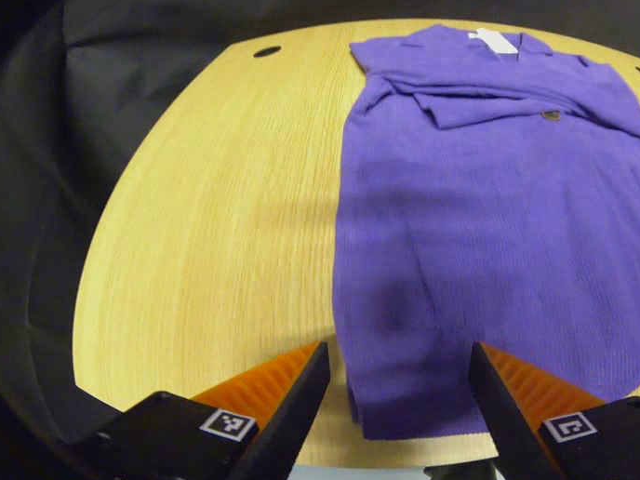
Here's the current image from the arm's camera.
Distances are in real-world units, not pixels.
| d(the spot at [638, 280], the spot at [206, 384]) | 33.7 centimeters. |
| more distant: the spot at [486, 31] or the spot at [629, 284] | The spot at [486, 31]. |
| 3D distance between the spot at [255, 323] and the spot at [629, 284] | 27.9 centimeters. |
